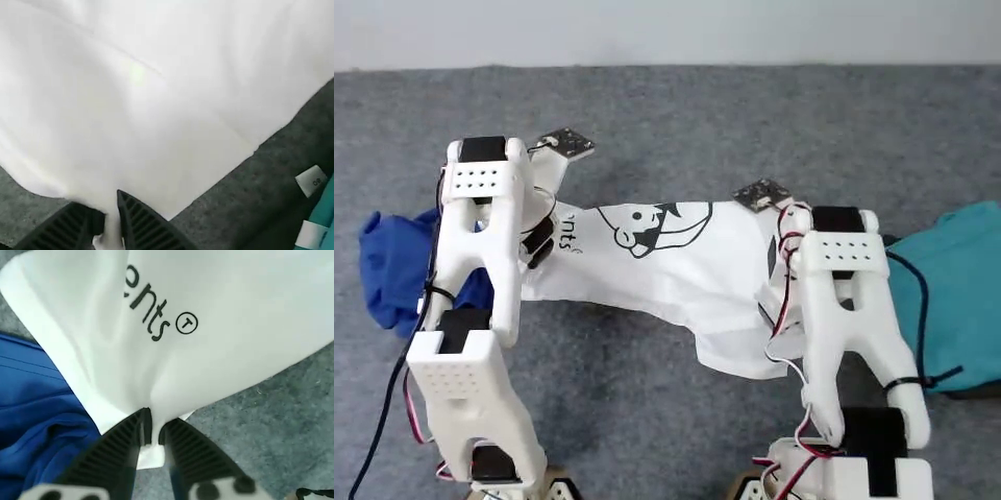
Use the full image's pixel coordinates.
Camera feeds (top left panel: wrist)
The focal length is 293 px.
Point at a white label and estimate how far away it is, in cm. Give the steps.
Pixel: (311, 240)
Endpoints: (306, 248), (315, 223)
Size in the image = sqrt((315 - 306)^2 + (248 - 223)^2) = 27 px
Actual size: about 1.4 cm
Depth = focal length * actual size / size in the image = 293 * 1.4 / 27 = 15.2 cm
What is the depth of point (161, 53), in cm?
13.4
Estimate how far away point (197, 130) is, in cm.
14.9
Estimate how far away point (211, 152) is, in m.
0.15
